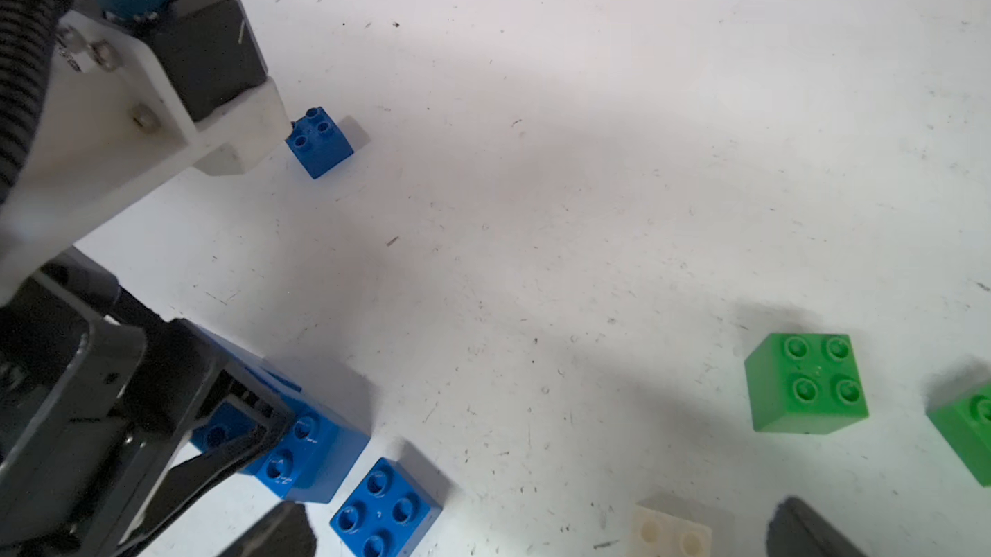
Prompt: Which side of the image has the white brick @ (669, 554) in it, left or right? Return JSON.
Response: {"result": "right"}

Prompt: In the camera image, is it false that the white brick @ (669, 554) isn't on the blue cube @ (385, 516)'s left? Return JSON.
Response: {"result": "no"}

